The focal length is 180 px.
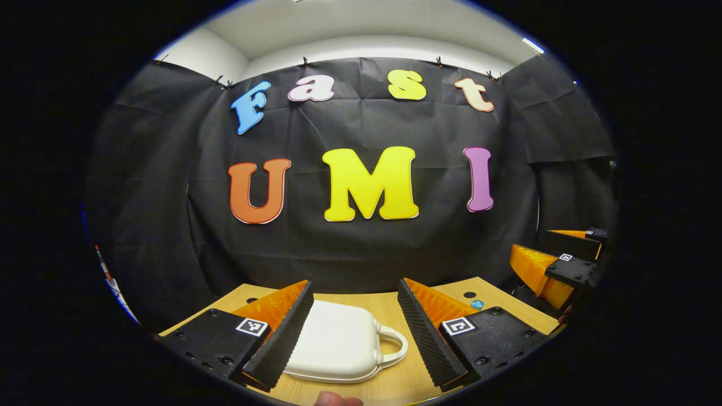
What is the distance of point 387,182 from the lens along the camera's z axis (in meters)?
0.620

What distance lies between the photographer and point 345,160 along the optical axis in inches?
23.97

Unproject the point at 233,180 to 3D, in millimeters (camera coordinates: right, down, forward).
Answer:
(-519, -112, 593)

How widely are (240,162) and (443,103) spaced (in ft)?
3.073

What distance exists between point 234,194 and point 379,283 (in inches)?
28.03

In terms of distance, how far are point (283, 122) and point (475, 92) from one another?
95.9cm

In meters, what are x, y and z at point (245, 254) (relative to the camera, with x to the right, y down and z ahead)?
(-0.482, 0.236, 0.608)

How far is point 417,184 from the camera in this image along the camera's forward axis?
63.0cm

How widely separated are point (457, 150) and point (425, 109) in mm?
249

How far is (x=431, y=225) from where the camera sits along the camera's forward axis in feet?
2.087

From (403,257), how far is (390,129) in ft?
1.820

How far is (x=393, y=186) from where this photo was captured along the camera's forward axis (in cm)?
62.2

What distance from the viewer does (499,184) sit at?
615mm

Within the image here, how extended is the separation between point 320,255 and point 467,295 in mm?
557

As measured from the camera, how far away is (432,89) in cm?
63.7

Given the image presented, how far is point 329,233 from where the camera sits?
61.6cm

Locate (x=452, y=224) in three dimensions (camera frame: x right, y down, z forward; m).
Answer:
(0.363, 0.087, 0.640)

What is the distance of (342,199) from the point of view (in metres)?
0.612
